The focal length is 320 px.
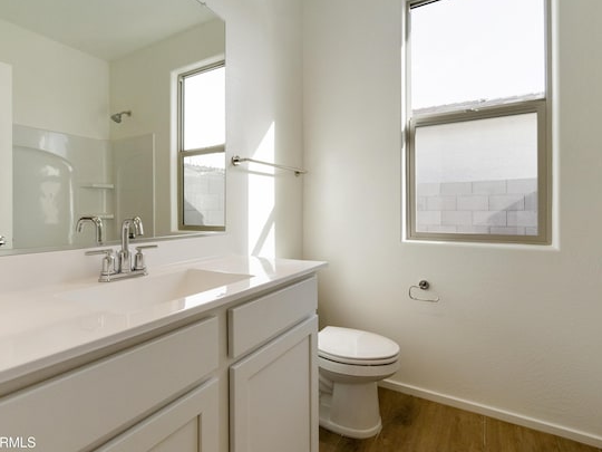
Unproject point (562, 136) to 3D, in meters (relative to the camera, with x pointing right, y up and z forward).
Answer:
(1.26, 0.43, 1.51)

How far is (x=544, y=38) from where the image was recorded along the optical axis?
1.64m

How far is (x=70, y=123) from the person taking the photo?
1.08 m

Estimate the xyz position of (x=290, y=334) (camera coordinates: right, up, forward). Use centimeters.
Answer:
(-4, -38, 114)

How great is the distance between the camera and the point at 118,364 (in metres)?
0.61

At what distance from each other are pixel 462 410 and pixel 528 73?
6.17 ft

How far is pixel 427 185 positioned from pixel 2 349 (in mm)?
1955

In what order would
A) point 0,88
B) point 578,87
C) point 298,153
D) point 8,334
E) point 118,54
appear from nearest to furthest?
point 8,334 < point 0,88 < point 118,54 < point 578,87 < point 298,153

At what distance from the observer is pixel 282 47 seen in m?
2.07

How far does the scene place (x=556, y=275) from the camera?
5.02ft

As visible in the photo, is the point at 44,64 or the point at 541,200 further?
the point at 541,200

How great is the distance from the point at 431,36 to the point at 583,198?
4.09ft

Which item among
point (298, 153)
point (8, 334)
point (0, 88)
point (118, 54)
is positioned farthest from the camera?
point (298, 153)

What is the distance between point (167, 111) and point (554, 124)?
1.83 m

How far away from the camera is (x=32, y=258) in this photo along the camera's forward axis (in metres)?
0.97

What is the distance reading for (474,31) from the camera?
1.82 m

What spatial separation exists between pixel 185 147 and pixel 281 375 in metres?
1.04

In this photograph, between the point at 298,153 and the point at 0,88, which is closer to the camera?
the point at 0,88

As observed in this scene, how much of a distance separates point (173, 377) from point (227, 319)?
7.9 inches

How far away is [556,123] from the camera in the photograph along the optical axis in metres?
1.53

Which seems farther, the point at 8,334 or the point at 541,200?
the point at 541,200

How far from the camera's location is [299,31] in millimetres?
2244

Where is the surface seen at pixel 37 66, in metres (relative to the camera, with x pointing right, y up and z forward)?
(-0.80, 0.48, 1.00)
